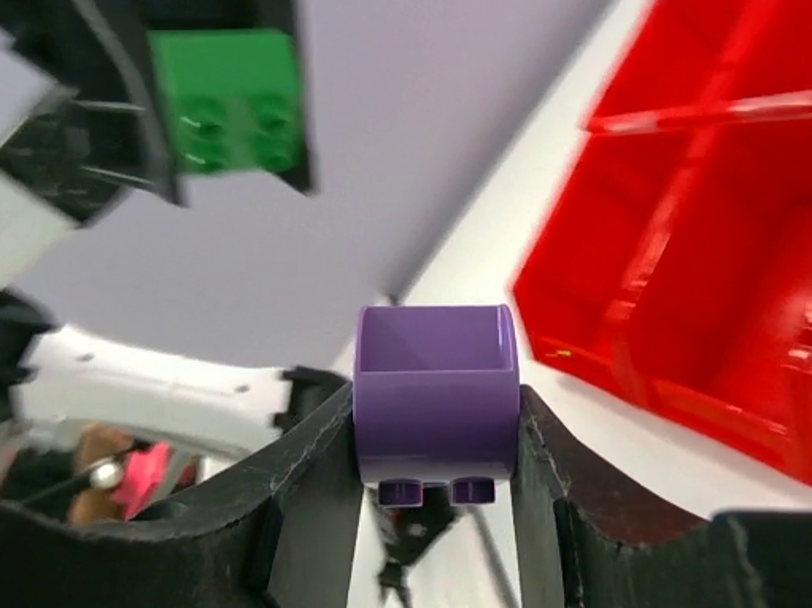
**If tape were laid horizontally from the left edge of the picture, which would it reach only using more tape, the green lego @ [229, 83] or the purple lego @ [437, 377]?**
the purple lego

**Suppose the green lego @ [229, 83] and the purple lego @ [437, 377] switched positions. On which side of the green lego @ [229, 83] would the purple lego @ [437, 377] then be, left or right?**
left

